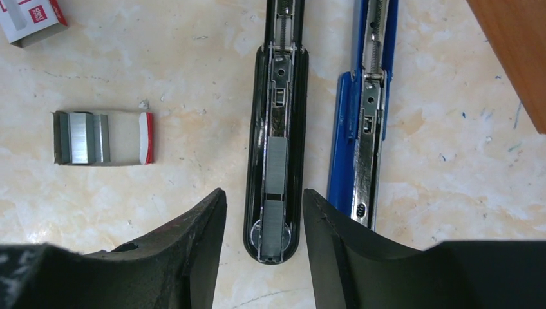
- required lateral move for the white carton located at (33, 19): Left
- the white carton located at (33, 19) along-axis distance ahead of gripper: 0.116 metres
